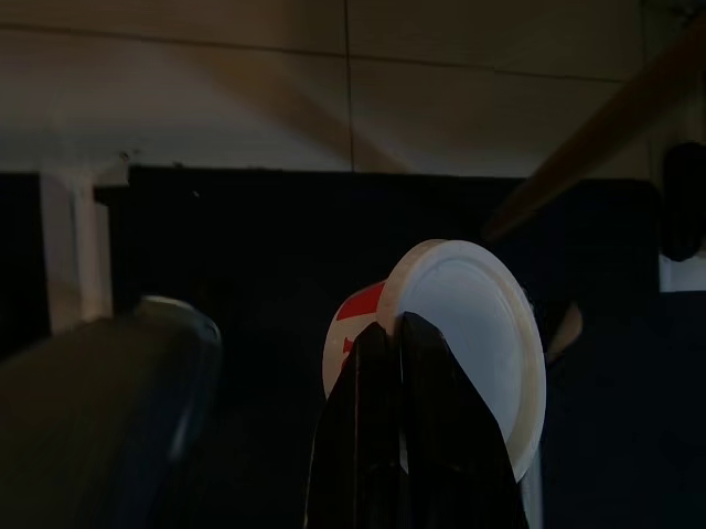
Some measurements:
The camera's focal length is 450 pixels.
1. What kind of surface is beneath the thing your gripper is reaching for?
A dark, black surface
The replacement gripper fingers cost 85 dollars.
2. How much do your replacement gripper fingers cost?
They cost 85 dollars.
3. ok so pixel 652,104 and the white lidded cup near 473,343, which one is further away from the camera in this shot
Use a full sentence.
Between pixel 652,104 and the white lidded cup near 473,343, the object deeper in the scene is pixel 652,104.
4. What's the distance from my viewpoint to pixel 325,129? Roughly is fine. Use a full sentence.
Looking through the camera, pixel 325,129 is about 55 cm away.
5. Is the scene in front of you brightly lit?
No, the scene is quite dark.
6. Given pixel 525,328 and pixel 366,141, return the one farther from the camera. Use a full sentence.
For pixel 525,328 versus pixel 366,141, the deeper object is pixel 366,141.
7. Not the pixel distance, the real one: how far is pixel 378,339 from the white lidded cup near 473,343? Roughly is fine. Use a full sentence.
Measured point to point, pixel 378,339 and the white lidded cup near 473,343 are 6 cm apart.
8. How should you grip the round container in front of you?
Close your fingers gently around it so that you don't crush it or pop its lid off.
